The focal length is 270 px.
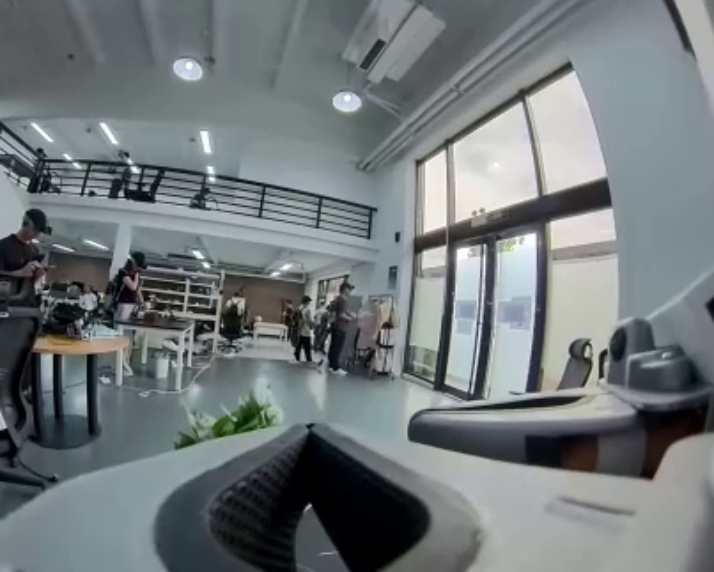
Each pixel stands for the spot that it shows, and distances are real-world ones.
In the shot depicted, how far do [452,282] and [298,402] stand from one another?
3132 millimetres

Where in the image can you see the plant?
[225, 420]

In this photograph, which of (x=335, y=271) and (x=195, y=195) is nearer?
(x=195, y=195)

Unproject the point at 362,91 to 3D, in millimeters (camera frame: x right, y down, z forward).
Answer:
(213, -3658, 4489)

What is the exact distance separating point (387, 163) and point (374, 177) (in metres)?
0.505

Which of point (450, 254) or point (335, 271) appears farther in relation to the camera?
point (335, 271)

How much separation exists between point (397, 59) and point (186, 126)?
13.519 ft

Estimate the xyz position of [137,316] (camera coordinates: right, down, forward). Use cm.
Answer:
(-266.4, 35.4, 259.5)

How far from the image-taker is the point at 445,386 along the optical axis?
4288 mm

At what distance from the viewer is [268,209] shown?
17.250 ft

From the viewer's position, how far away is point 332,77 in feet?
14.555

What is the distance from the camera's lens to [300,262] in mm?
6328

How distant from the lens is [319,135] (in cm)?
543.4

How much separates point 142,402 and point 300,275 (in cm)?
506.8

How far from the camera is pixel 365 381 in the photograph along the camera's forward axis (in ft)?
14.814

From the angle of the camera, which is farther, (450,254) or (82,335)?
(450,254)

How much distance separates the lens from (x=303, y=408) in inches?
113.40

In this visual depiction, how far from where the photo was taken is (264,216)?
17.252ft
